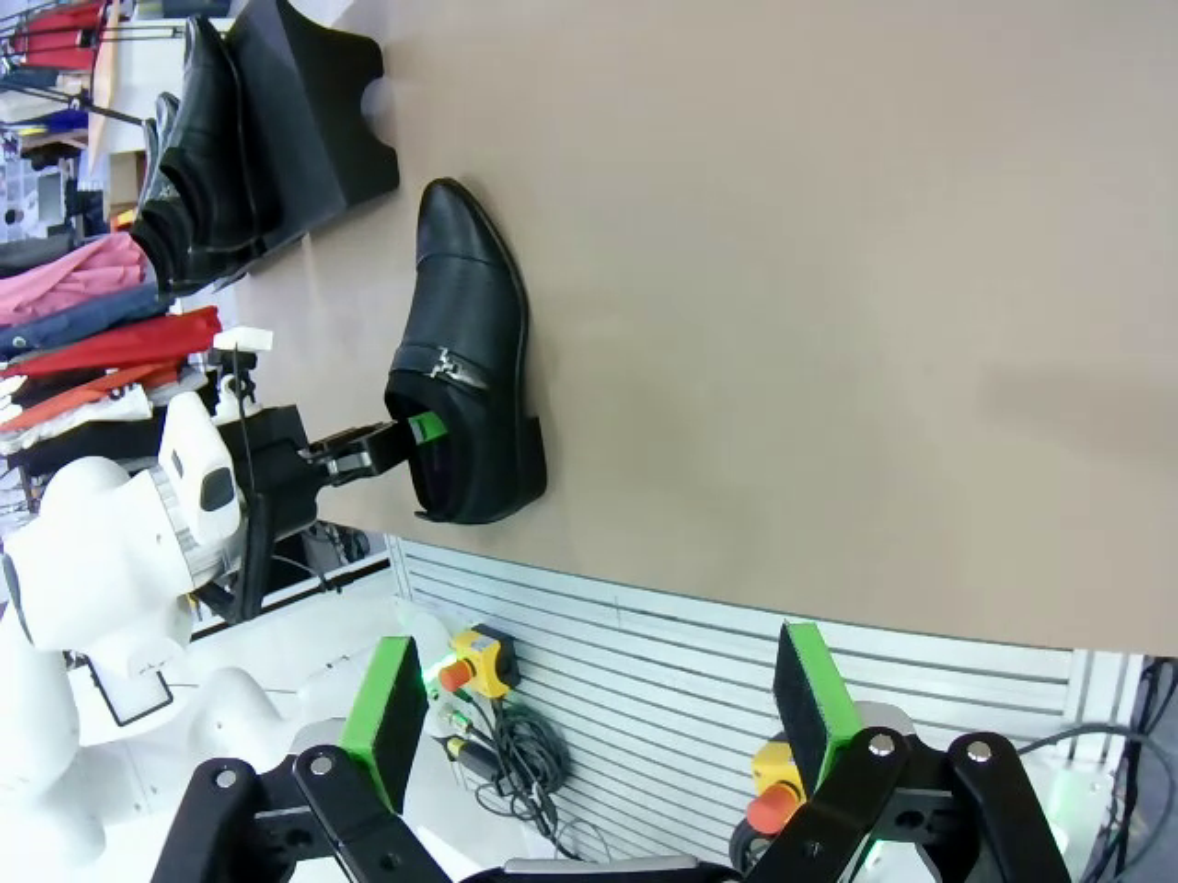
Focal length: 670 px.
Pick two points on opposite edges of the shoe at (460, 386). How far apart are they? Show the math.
Physical size ≈ 27.2 cm
Opposite edges: (436, 181), (476, 523)
Size in the image = √((476 − 436)² + (523 − 181)²) = 344 px
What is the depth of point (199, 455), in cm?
35.5
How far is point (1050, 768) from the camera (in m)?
0.41
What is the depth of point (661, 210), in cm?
39.9
